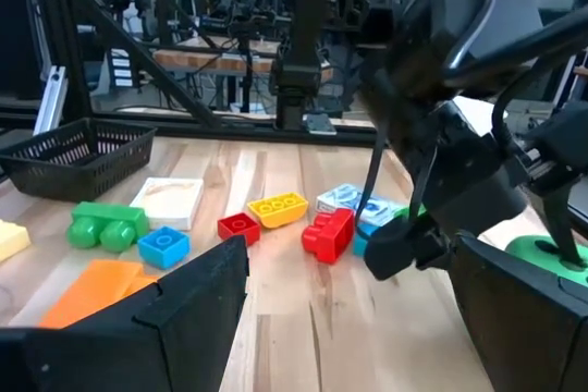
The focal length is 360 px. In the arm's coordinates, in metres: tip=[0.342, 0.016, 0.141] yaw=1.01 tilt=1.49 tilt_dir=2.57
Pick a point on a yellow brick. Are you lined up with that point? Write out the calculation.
Yellow brick: at (1, 239)
Going straight down, the gripper lands: below the image
Gap right in the image ≈ -0.285 m
Gap up in the image ≈ 0.172 m
Image right, in the arm's axes = (cos(yaw), sin(yaw)) = (cos(1.01), sin(1.01)) = (0.532, 0.847)
Image up, in the arm's axes = (-sin(yaw), cos(yaw)) = (-0.847, 0.532)
Move = gap right * image right + gap up * image up = -0.285 * (0.532, 0.847) + 0.172 * (-0.847, 0.532) = (-0.297, -0.150) m
Target = tip + move = (0.342, 0.016) + (-0.297, -0.150) = (0.045, -0.134) m
Length of the move = sqrt((-0.297)^2 + (-0.150)^2) = 0.333 m
Lined up (within 0.02 m)? 0.333 >= 0.02, so no
